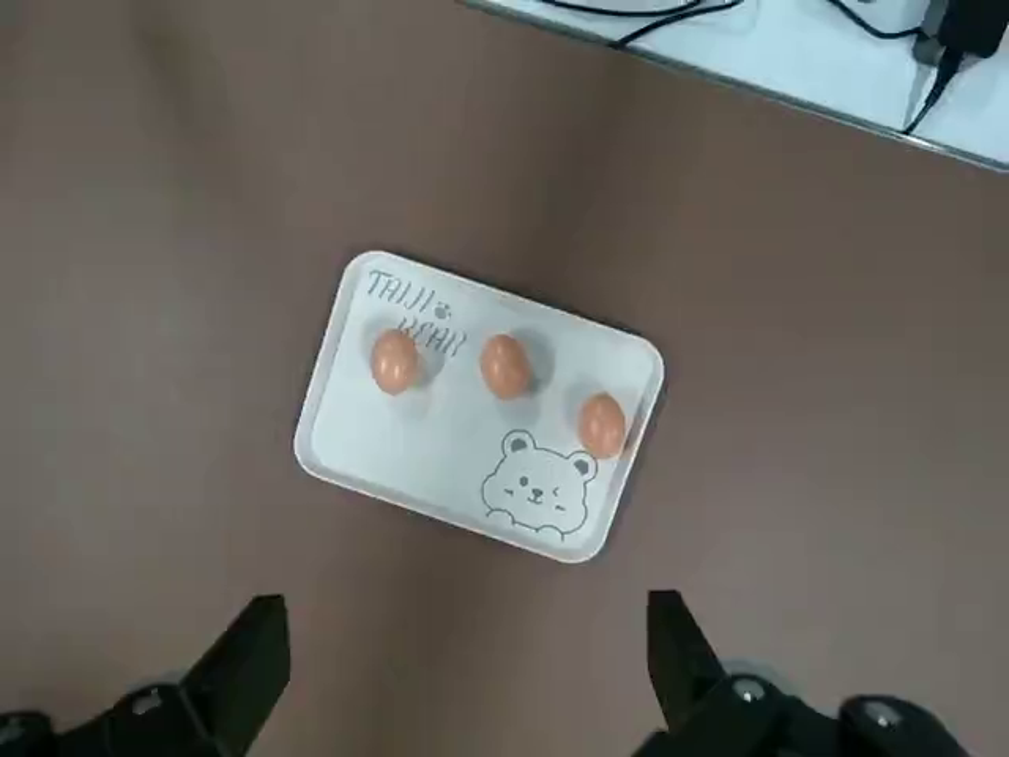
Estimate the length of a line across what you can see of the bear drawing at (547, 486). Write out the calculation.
Actual size ≈ 8.8 cm
Edges: (496, 469), (584, 499)
Size in pixels = √((584 − 496)² + (499 − 469)²) = 93 px
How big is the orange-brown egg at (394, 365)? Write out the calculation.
Actual size ≈ 5.7 cm
Edges: (394, 330), (394, 393)
Size in pixels = 393 − 330 = 63 px
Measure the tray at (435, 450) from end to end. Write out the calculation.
Actual size ≈ 31.3 cm
Edges: (319, 354), (632, 460)
Size in pixels = √((632 − 319)² + (460 − 354)²) = 330 px
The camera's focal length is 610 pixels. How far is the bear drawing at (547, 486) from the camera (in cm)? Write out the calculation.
Distance from the camera = focal length × actual size ÷ size in pixels = 610 × 8.8 ÷ 93 = 57.7 cm
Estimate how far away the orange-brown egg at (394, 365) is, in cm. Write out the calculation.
Distance from the camera = focal length × actual size ÷ size in pixels = 610 × 5.7 ÷ 63 = 55.2 cm
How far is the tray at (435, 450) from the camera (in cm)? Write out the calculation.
Distance from the camera = focal length × actual size ÷ size in pixels = 610 × 31.3 ÷ 330 = 57.9 cm
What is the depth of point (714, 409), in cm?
56.8
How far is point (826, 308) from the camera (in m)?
0.556
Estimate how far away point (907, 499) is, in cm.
56.5
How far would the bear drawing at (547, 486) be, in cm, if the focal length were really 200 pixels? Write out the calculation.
Distance from the camera = focal length × actual size ÷ size in pixels = 200 × 8.8 ÷ 93 = 18.9 cm
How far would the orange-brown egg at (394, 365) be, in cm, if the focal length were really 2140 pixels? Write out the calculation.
Distance from the camera = focal length × actual size ÷ size in pixels = 2140 × 5.7 ÷ 63 = 193.6 cm
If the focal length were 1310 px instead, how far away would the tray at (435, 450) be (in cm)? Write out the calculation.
Distance from the camera = focal length × actual size ÷ size in pixels = 1310 × 31.3 ÷ 330 = 124.3 cm
